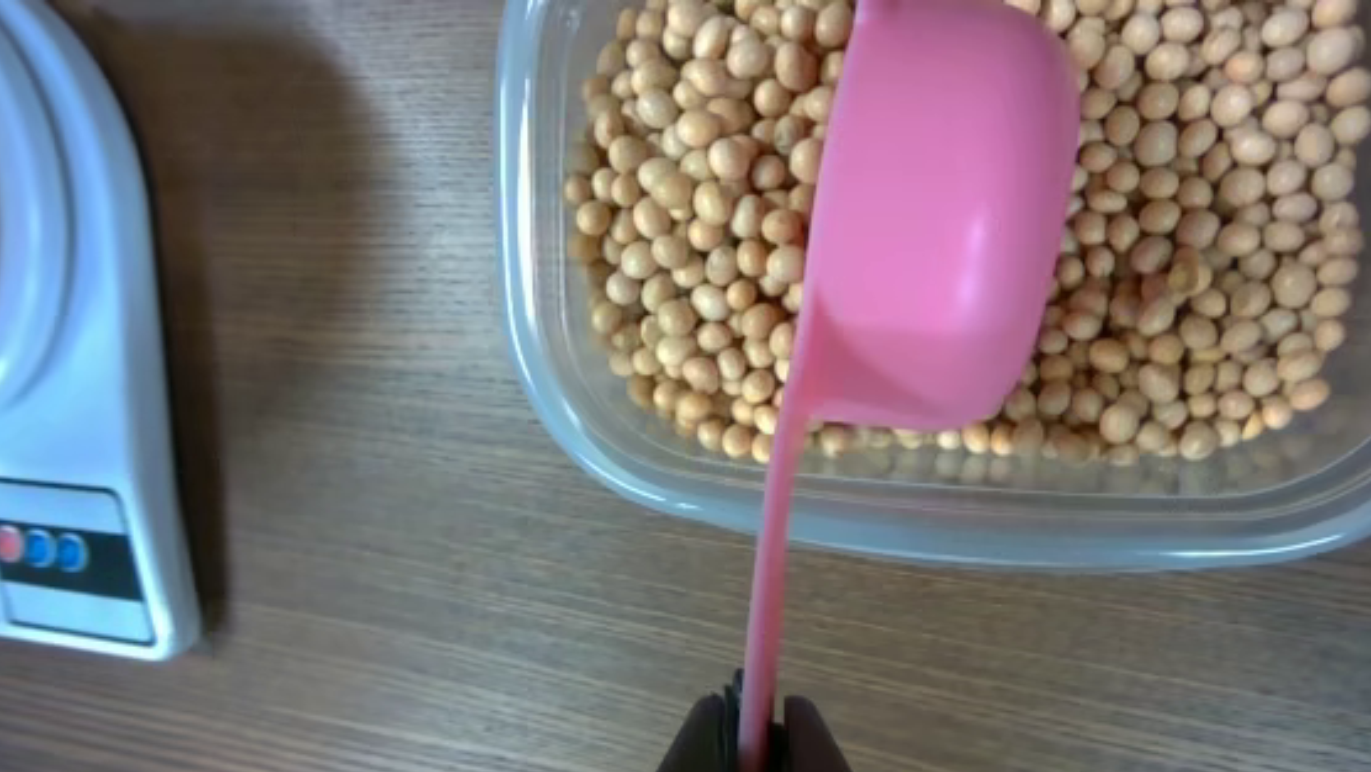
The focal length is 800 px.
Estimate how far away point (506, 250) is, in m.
0.143
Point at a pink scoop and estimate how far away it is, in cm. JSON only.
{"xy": [948, 164], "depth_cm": 10.3}
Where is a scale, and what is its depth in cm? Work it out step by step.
Location: (82, 553)
Opposite edges: (87, 53), (87, 649)
Size in the image = 649 - 53 = 596 px
Physical size ~ 19.0 cm
Depth = focal length * physical size / size in the image = 800 * 19.0 / 596 = 25.5 cm
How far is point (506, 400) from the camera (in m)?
0.230
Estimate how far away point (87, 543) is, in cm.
25.5
